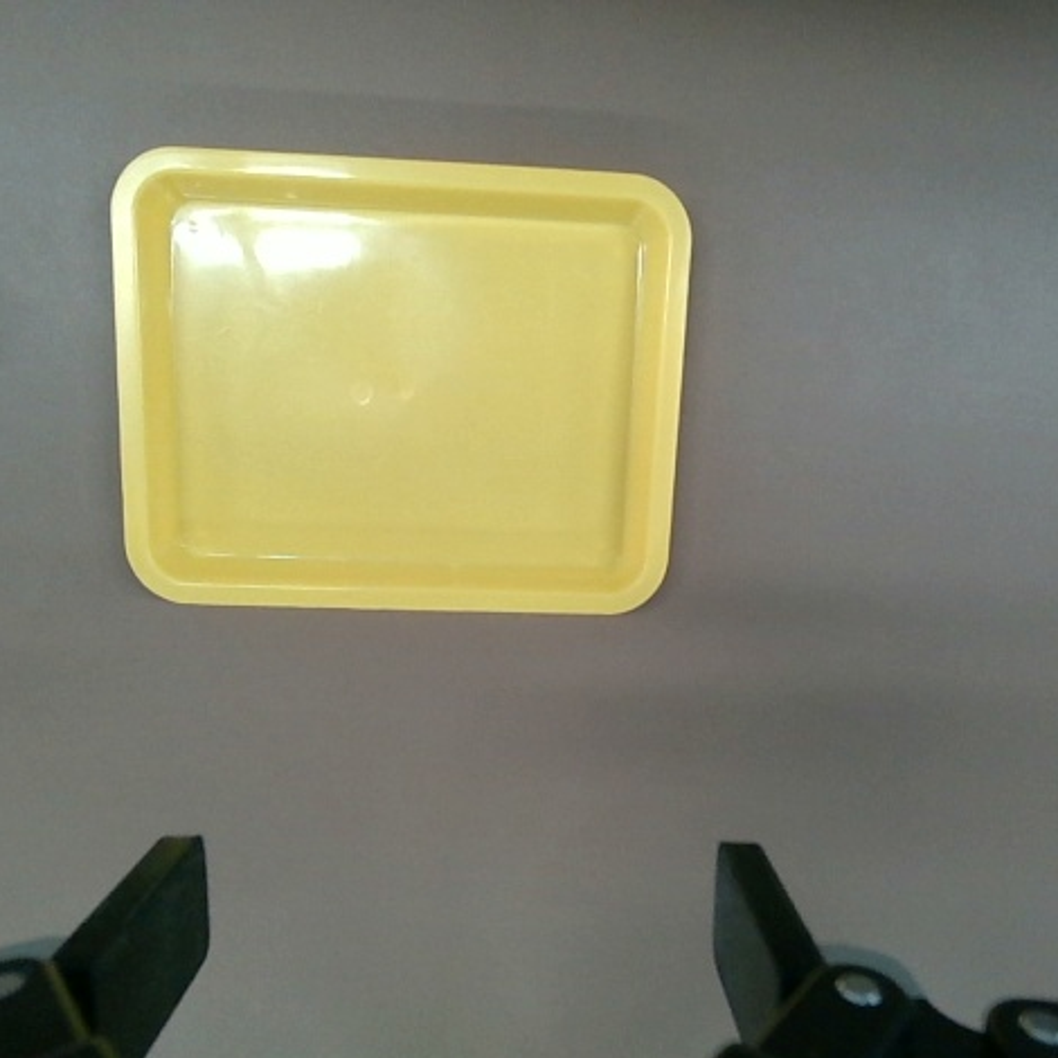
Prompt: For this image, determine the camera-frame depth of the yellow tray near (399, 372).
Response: 542 millimetres

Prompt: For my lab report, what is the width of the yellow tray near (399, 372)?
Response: 331 millimetres

